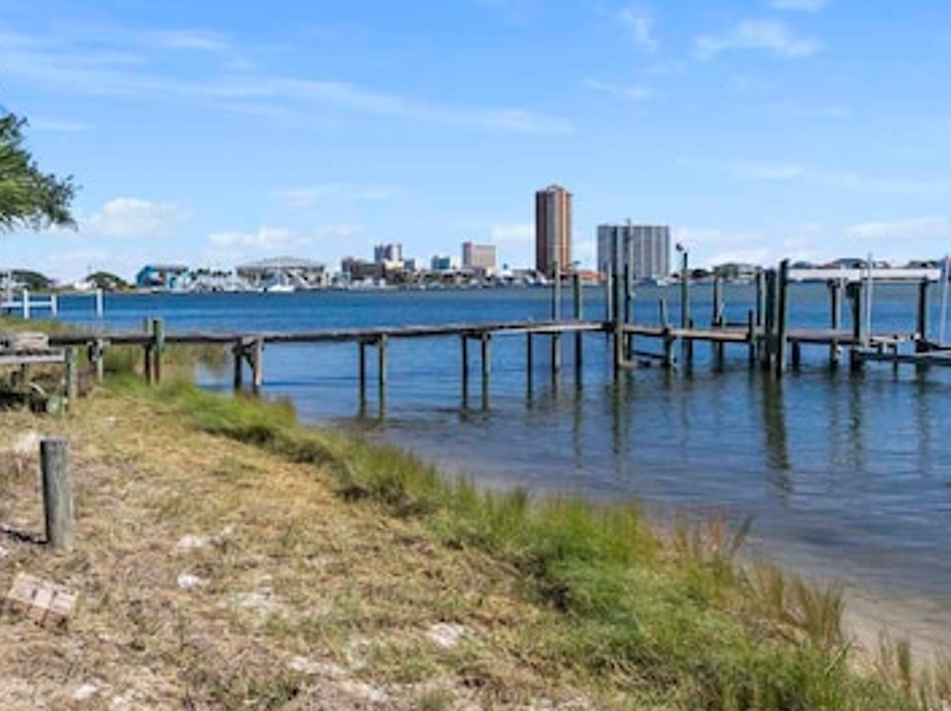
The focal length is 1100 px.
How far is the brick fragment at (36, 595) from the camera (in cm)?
588.9
